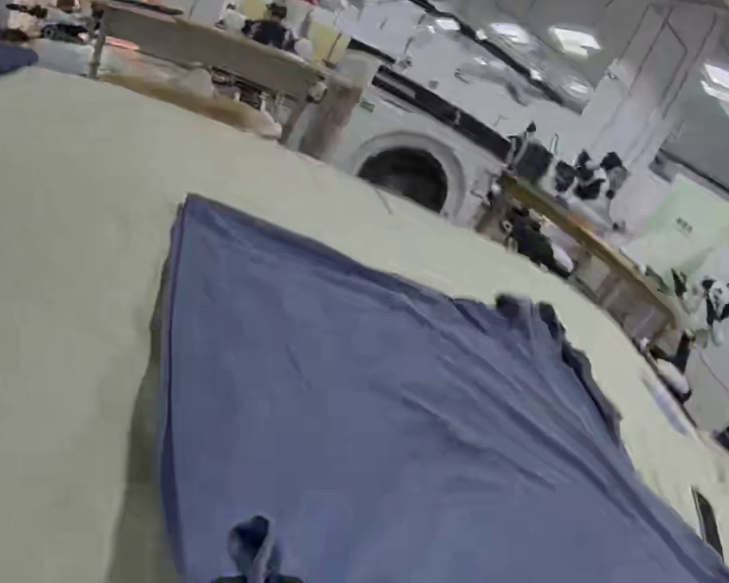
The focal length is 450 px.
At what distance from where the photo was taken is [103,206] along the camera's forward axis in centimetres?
35.6

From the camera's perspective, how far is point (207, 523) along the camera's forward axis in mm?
167

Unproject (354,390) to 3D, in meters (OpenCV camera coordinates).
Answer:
(-0.006, 0.065, 0.299)

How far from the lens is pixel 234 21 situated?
246.2 cm

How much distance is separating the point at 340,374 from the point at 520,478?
162 millimetres

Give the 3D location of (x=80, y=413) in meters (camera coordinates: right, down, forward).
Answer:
(-0.139, 0.057, 0.187)

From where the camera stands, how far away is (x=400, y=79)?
1426mm

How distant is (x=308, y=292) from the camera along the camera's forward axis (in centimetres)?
38.8

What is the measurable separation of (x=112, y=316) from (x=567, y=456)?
0.41m

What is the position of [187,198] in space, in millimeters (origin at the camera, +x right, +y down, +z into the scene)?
(-175, -100, 436)

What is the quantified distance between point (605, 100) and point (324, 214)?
7.44m

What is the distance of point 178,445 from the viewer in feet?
0.63

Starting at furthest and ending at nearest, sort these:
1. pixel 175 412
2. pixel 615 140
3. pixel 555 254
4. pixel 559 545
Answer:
pixel 615 140 → pixel 555 254 → pixel 559 545 → pixel 175 412

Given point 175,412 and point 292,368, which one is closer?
point 175,412

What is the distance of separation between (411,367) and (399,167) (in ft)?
4.45

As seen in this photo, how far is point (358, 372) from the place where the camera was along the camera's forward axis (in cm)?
31.9

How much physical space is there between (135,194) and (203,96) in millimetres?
1593

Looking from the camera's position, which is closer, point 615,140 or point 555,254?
point 555,254

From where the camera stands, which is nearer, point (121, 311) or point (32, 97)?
point (121, 311)

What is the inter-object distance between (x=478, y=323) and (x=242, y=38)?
1.19 meters

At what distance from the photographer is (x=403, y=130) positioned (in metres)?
1.52

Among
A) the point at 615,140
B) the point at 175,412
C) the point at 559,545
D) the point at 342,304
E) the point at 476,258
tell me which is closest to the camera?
the point at 175,412

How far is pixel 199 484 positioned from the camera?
0.586 ft
